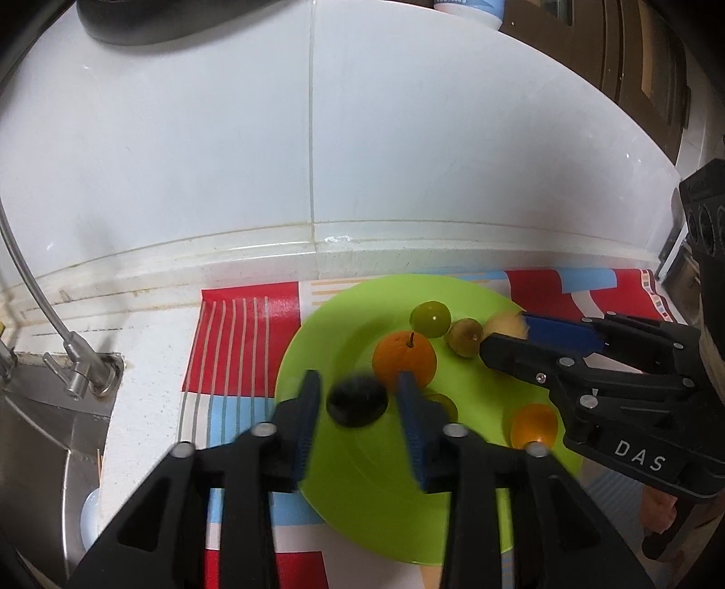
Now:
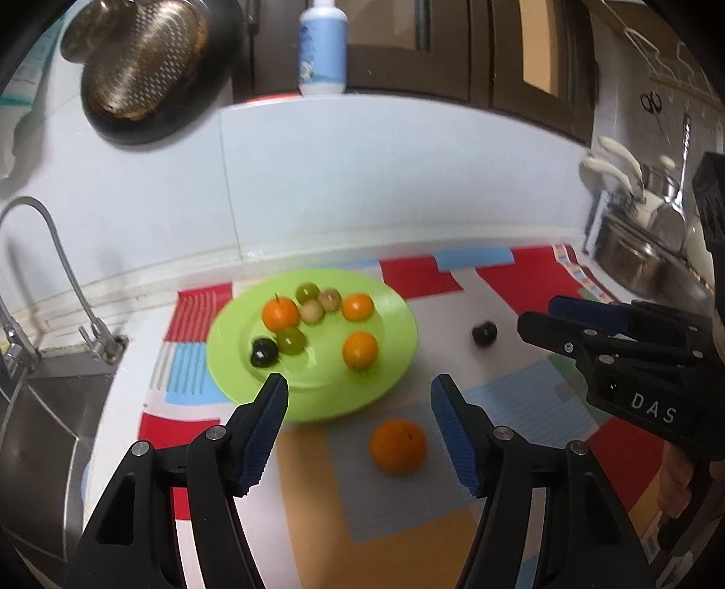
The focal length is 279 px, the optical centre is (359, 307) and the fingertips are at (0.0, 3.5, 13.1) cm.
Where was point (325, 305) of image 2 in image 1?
[464, 346]
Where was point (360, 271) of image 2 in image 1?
[487, 284]
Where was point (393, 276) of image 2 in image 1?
[521, 295]
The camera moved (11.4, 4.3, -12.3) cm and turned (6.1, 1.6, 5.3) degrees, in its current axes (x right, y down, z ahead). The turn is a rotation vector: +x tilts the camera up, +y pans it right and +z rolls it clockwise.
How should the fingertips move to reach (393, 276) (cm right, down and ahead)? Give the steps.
Same point in image 1: (521, 295)
Lens distortion: too large to triangulate
Depth by eye ≈ 38.0 cm
Right of the camera = (x - centre x) × depth / focal length = (393 - 359) × 38.0 / 279 = 4.6 cm
Down from the camera = (y - centre y) × depth / focal length = (276 - 307) × 38.0 / 279 = -4.2 cm
Offset = (right, down, depth) - fingertips = (4.6, -4.2, 38.0) - (0.0, 3.5, 13.1) = (4.6, -7.7, 24.9) cm
Between the fingers? no
